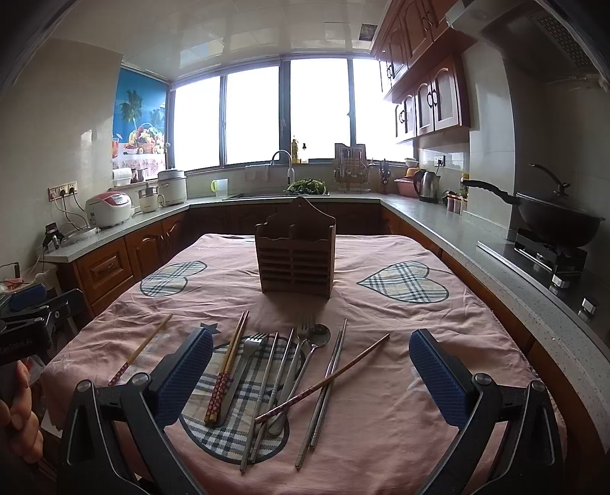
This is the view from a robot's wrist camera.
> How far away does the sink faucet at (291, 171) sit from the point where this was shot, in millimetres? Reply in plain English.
Seen from the camera, the sink faucet at (291, 171) lies at a depth of 1891 mm.
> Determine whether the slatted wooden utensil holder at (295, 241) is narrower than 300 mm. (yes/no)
Yes.
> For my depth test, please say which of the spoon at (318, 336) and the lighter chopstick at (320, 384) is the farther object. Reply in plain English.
Given the spoon at (318, 336) and the lighter chopstick at (320, 384), the farther one from the lens is the spoon.
